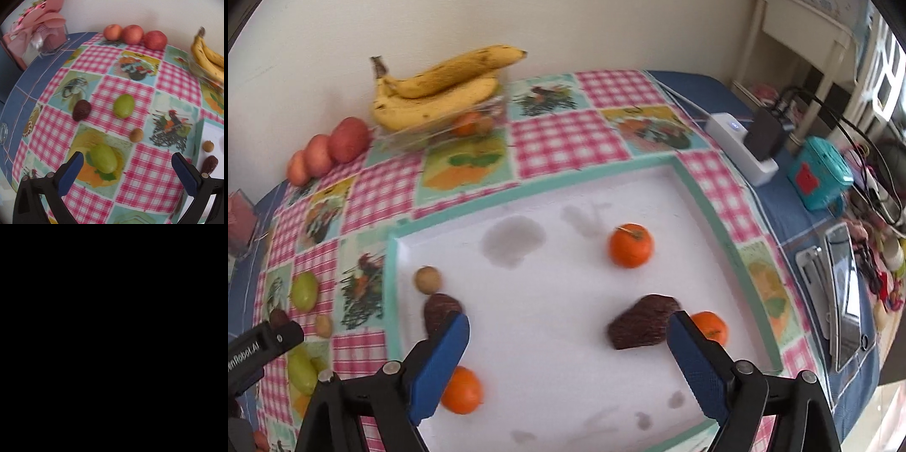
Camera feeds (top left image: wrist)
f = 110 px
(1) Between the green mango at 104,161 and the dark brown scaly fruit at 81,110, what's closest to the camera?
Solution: the green mango
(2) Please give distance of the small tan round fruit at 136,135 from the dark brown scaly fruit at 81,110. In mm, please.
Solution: 109 millimetres
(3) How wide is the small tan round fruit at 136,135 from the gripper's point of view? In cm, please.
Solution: 2.7 centimetres
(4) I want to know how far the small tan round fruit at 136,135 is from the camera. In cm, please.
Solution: 17.6 centimetres
